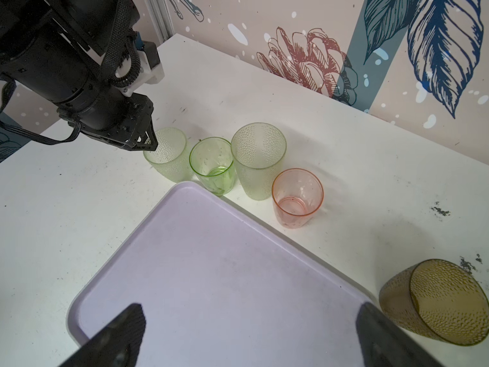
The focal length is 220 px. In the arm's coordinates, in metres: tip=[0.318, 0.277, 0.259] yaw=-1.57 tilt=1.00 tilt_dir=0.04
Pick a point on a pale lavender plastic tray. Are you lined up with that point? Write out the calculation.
Pale lavender plastic tray: at (250, 314)
Where the gripper would land if it went straight down: (260, 321)
Error right in the picture ~ -0.013 m
Error up in the picture ~ 0.008 m
Picture right, in the arm's axes = (cos(yaw), sin(yaw)) = (cos(-1.57), sin(-1.57)) = (0.001, -1.000)
Picture up, in the arm's axes = (-sin(yaw), cos(yaw)) = (1.000, 0.001)
Move = error right * picture right + error up * picture up = -0.013 * (0.001, -1.000) + 0.008 * (1.000, 0.001) = (0.008, 0.013) m
Target = tip + move = (0.318, 0.277) + (0.008, 0.013) = (0.326, 0.290) m
Length of the move = sqrt(0.008**2 + 0.013**2) = 0.015 m
Lined up (within 0.02 m)? 0.015 < 0.02, so yes
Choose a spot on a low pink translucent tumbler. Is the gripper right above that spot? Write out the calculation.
Low pink translucent tumbler: at (297, 193)
Where the gripper would land if it went straight down: (260, 321)
Error right in the picture ~ 0.071 m
Error up in the picture ~ 0.179 m
Picture right, in the arm's axes = (cos(yaw), sin(yaw)) = (cos(-1.57), sin(-1.57)) = (0.001, -1.000)
Picture up, in the arm's axes = (-sin(yaw), cos(yaw)) = (1.000, 0.001)
Move = error right * picture right + error up * picture up = 0.071 * (0.001, -1.000) + 0.179 * (1.000, 0.001) = (0.179, -0.071) m
Target = tip + move = (0.318, 0.277) + (0.179, -0.071) = (0.497, 0.206) m
Length of the move = sqrt(0.179**2 + (-0.071)**2) = 0.193 m
Lined up (within 0.02 m)? 0.193 >= 0.02, so no
